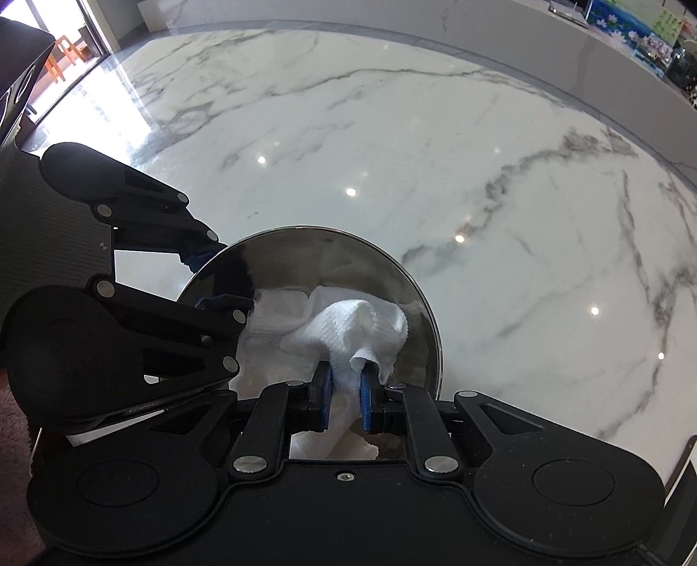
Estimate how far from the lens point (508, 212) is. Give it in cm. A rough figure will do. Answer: ~24 cm
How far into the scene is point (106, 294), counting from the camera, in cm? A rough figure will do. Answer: ~9 cm
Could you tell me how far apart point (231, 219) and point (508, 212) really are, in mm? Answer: ~226 mm
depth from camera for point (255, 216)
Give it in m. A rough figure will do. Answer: ~0.25 m
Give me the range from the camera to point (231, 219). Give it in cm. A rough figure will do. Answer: ~25 cm
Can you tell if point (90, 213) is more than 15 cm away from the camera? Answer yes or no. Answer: no
